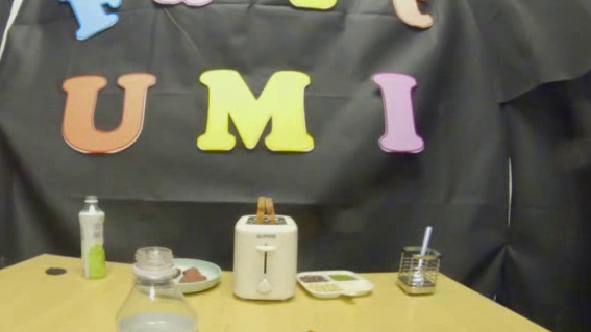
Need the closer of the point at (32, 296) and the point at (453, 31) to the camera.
point at (32, 296)
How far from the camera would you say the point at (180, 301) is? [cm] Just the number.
19.5
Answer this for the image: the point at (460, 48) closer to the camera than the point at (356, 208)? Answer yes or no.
No
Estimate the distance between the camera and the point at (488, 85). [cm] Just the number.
111.6
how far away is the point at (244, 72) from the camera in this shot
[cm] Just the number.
98.7
